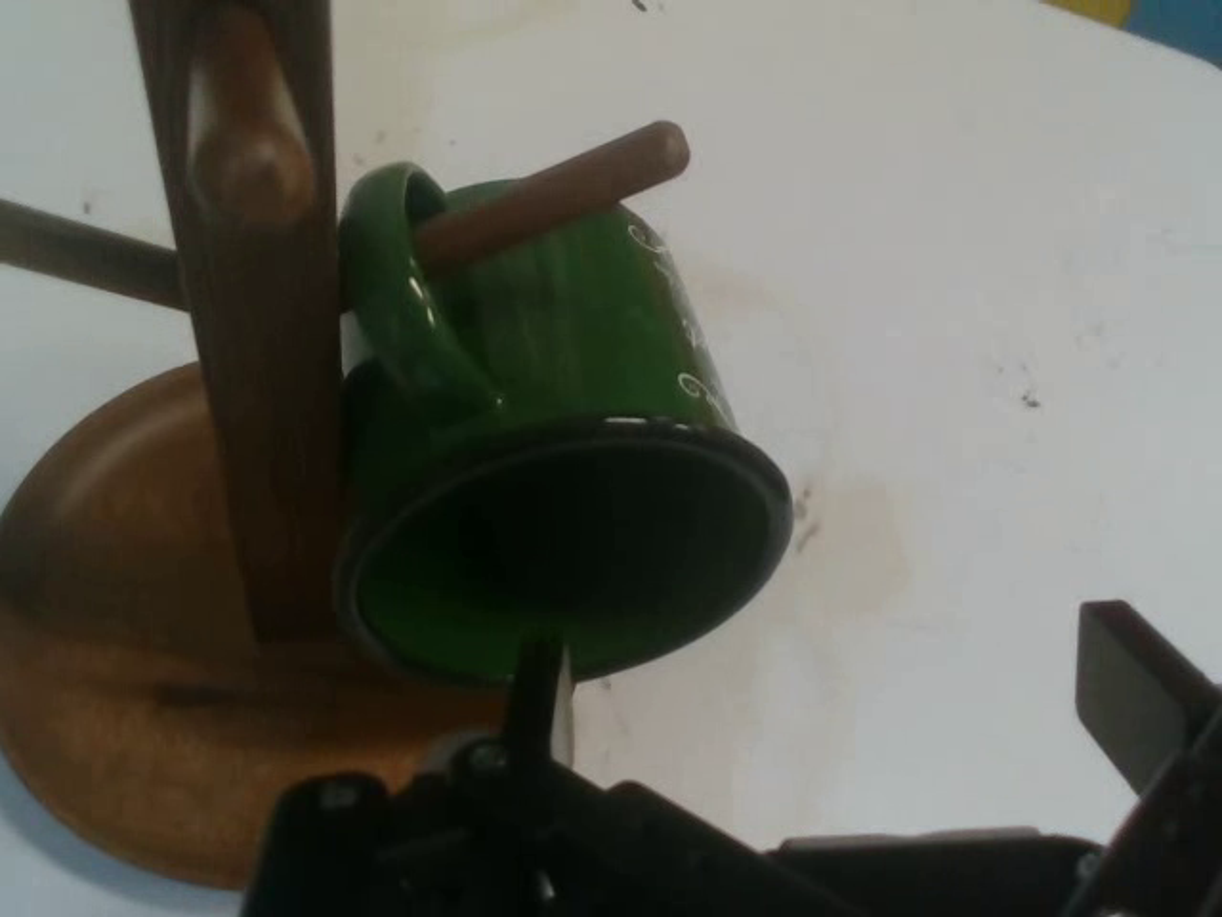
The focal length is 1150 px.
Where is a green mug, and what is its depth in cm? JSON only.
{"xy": [545, 524], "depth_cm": 27.1}
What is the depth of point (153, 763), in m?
0.273
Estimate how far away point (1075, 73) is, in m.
0.492
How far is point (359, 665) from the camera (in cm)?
29.2
